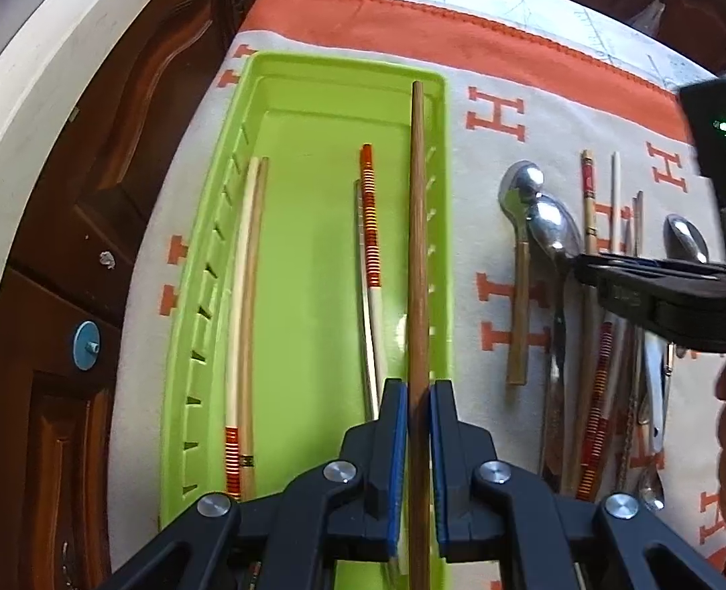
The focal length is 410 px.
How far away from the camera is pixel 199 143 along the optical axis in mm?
227

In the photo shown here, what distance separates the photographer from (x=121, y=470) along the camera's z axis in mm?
176

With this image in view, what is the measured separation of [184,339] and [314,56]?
167 mm

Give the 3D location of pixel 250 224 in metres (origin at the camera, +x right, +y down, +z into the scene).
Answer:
(-0.062, -0.038, 0.218)

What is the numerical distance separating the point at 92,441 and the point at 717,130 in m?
0.429

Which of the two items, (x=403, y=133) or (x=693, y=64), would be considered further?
(x=693, y=64)

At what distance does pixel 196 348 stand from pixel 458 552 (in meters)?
0.147

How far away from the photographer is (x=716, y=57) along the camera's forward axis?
627 mm

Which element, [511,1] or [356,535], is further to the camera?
[511,1]

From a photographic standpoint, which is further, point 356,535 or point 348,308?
point 348,308

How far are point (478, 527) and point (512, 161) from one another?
0.247 meters

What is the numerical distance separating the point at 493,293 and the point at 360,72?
6.00 inches

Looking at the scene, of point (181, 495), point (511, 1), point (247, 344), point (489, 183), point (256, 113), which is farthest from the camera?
point (511, 1)

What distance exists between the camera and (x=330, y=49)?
0.888 ft

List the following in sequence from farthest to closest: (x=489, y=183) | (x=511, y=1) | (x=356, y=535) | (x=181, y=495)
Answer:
(x=511, y=1), (x=489, y=183), (x=181, y=495), (x=356, y=535)

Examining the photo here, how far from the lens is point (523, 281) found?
0.229m

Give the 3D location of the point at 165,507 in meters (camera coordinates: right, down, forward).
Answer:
(-0.083, 0.086, 0.138)

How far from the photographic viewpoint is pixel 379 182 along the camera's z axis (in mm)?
239

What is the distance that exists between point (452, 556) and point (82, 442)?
0.318 meters

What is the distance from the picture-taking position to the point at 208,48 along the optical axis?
366 millimetres

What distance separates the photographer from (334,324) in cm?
21.2

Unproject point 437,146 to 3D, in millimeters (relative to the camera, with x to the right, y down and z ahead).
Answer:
(39, -80, 209)

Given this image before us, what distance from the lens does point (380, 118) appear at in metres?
0.247
